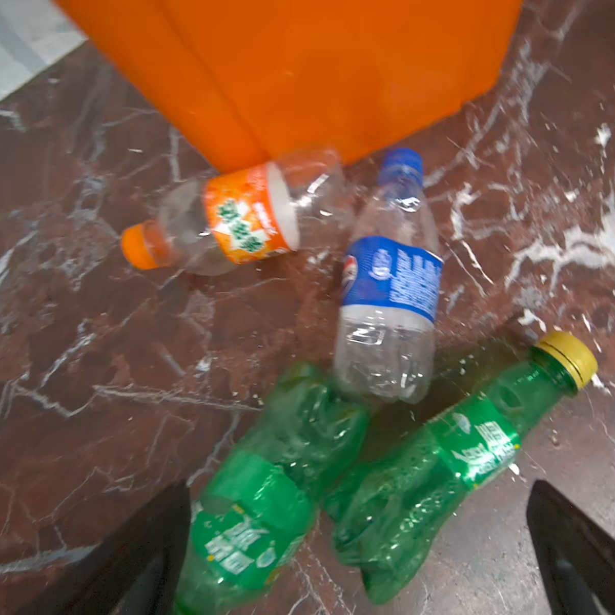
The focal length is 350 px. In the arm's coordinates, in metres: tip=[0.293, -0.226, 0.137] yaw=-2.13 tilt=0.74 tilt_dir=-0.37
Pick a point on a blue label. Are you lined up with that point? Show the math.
Blue label: at (392, 274)
Where the gripper would land if lowered straight down: (383, 459)
Gap right in the image ≈ 0.007 m
Gap up in the image ≈ 0.092 m
Image right, in the arm's axes = (cos(yaw), sin(yaw)) = (cos(-2.13), sin(-2.13)) = (-0.531, -0.848)
Image up, in the arm's axes = (-sin(yaw), cos(yaw)) = (0.848, -0.531)
Move = gap right × image right + gap up × image up = 0.007 × (-0.531, -0.848) + 0.092 × (0.848, -0.531) = (0.074, -0.055) m
Target = tip + move = (0.293, -0.226) + (0.074, -0.055) = (0.367, -0.281) m
Distance to move = √(0.074² + (-0.055)²) = 0.092 m
Lined up (within 0.02 m)? 0.092 ≥ 0.02, so no
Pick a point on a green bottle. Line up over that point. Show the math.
Green bottle: at (392, 503)
Where the gripper would land if lowered straight down: (383, 459)
Gap right in the image ≈ 0.004 m
Gap up in the image ≈ -0.016 m
Image right, in the arm's axes = (cos(yaw), sin(yaw)) = (cos(-2.13), sin(-2.13)) = (-0.531, -0.848)
Image up, in the arm's axes = (-sin(yaw), cos(yaw)) = (0.848, -0.531)
Move = gap right × image right + gap up × image up = 0.004 × (-0.531, -0.848) + (-0.016) × (0.848, -0.531) = (-0.016, 0.005) m
Target = tip + move = (0.293, -0.226) + (-0.016, 0.005) = (0.277, -0.221) m
Distance to move = √((-0.016)² + 0.005²) = 0.017 m
Lined up before moving (within 0.02 m)? 0.017 < 0.02, so yes
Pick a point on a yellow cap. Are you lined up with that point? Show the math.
Yellow cap: at (559, 344)
Where the gripper would land if lowered straight down: (383, 459)
Gap right in the image ≈ 0.095 m
Gap up in the image ≈ 0.052 m
Image right, in the arm's axes = (cos(yaw), sin(yaw)) = (cos(-2.13), sin(-2.13)) = (-0.531, -0.848)
Image up, in the arm's axes = (-sin(yaw), cos(yaw)) = (0.848, -0.531)
Move = gap right × image right + gap up × image up = 0.095 × (-0.531, -0.848) + 0.052 × (0.848, -0.531) = (-0.006, -0.108) m
Target = tip + move = (0.293, -0.226) + (-0.006, -0.108) = (0.287, -0.334) m
Distance to move = √((-0.006)² + (-0.108)²) = 0.108 m
Lined up (within 0.02 m)? 0.108 ≥ 0.02, so no
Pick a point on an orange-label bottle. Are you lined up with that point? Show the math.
Orange-label bottle: at (242, 216)
Where the gripper would land if lowered straight down: (383, 459)
Gap right in the image ≈ -0.083 m
Gap up in the image ≈ 0.129 m
Image right, in the arm's axes = (cos(yaw), sin(yaw)) = (cos(-2.13), sin(-2.13)) = (-0.531, -0.848)
Image up, in the arm's axes = (-sin(yaw), cos(yaw)) = (0.848, -0.531)
Move = gap right × image right + gap up × image up = -0.083 × (-0.531, -0.848) + 0.129 × (0.848, -0.531) = (0.153, 0.002) m
Target = tip + move = (0.293, -0.226) + (0.153, 0.002) = (0.446, -0.224) m
Distance to move = √(0.153² + 0.002²) = 0.153 m
Lined up (within 0.02 m)? 0.153 ≥ 0.02, so no
